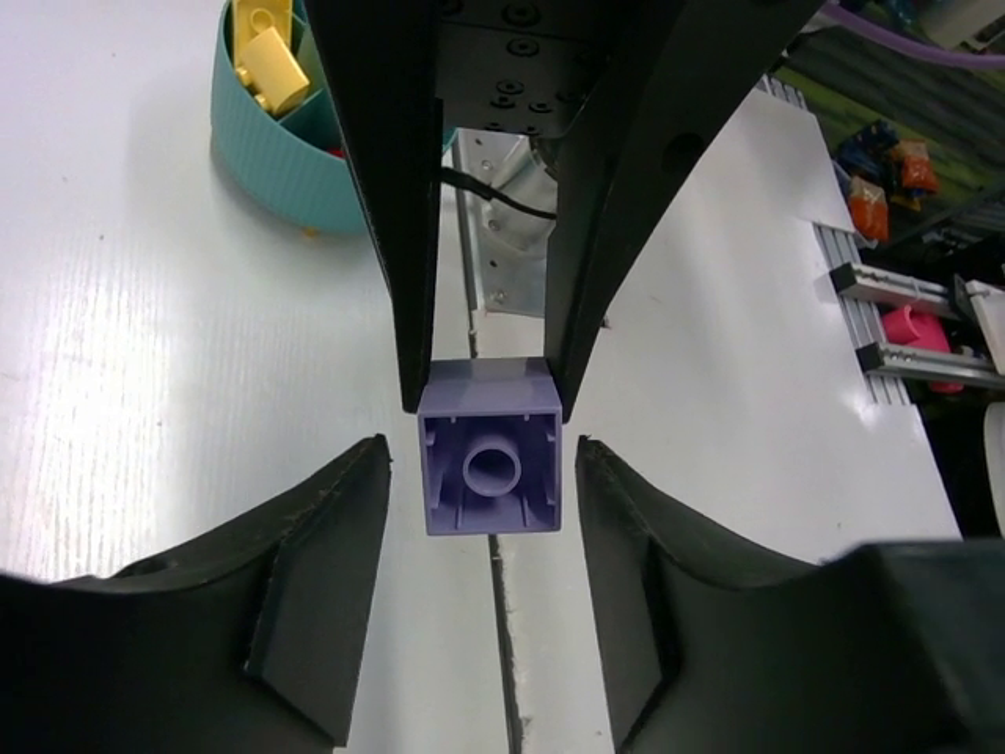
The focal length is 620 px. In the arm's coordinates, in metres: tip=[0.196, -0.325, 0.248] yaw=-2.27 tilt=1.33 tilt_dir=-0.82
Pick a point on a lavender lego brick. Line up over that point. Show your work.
Lavender lego brick: pixel (490, 412)
Spot straight below the gripper: (480, 454)
Gap right in the picture ≈ -0.005 m
Gap up in the picture ≈ 0.005 m
Picture right, in the arm's axes = (cos(yaw), sin(yaw)) = (cos(-2.27), sin(-2.27)) = (-0.644, -0.765)
Picture up, in the arm's axes = (-sin(yaw), cos(yaw)) = (0.765, -0.644)
Move = gap right × picture right + gap up × picture up = -0.005 × (-0.644, -0.765) + 0.005 × (0.765, -0.644) = (0.007, 0.001) m
New position = tip + move = (0.196, -0.325) + (0.007, 0.001) = (0.203, -0.324) m
Length of the move = √(0.007² + 0.001²) = 0.007 m
Lined up before the move (within 0.02 m)? 0.007 < 0.02, so yes
